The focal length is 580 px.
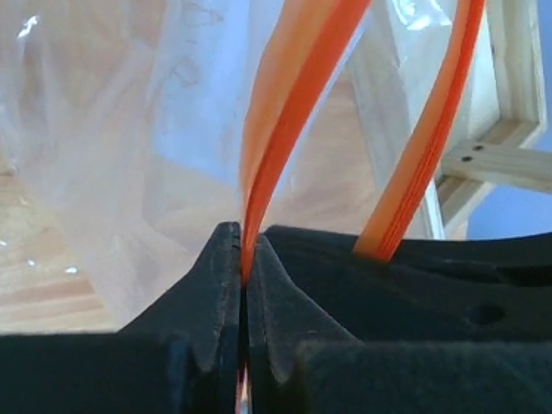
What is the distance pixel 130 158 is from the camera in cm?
36.1

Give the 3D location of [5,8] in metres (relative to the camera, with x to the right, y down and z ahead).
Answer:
(-0.143, -0.104, 0.289)

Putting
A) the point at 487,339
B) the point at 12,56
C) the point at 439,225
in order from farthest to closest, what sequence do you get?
1. the point at 439,225
2. the point at 12,56
3. the point at 487,339

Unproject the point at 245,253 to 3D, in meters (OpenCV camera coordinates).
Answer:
(-0.007, 0.010, 0.125)

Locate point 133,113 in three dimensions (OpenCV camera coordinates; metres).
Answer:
(-0.089, -0.059, 0.354)

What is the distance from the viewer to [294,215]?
18.71 inches

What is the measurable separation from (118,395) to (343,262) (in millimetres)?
145

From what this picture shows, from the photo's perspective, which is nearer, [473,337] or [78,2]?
[473,337]

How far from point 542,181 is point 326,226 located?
0.207 metres

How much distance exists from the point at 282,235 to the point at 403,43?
301 millimetres

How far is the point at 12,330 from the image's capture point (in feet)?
1.091

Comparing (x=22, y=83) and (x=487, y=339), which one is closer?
(x=487, y=339)

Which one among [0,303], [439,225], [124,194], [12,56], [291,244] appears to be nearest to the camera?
[291,244]

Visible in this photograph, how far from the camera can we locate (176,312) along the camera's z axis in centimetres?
9.1

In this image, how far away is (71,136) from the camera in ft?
1.082

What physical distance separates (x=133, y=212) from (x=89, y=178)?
3.9 cm

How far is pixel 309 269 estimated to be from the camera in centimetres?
17.7

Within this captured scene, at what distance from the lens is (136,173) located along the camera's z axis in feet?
1.199

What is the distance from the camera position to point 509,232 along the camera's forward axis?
27.61 inches

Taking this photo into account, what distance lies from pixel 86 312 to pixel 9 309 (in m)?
0.049

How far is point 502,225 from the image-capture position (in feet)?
2.313

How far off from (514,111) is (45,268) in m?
0.534

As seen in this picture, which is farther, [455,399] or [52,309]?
[52,309]
